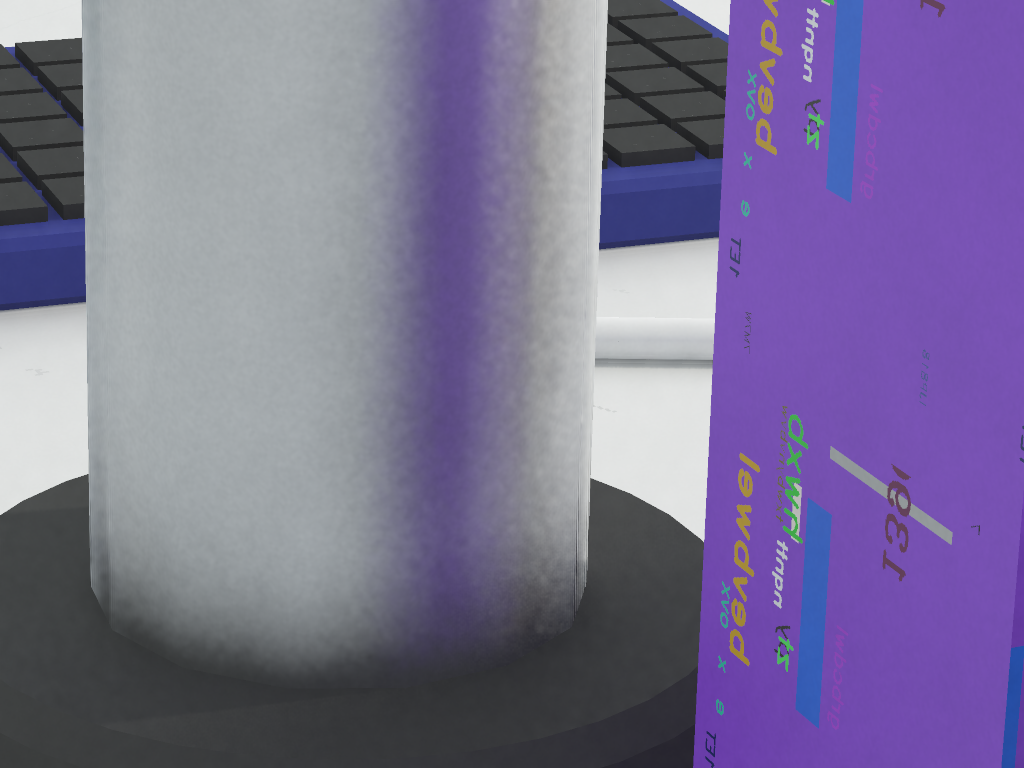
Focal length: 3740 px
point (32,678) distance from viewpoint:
0.47 m
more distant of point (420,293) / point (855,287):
Point (420,293)
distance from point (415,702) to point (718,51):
0.37 m
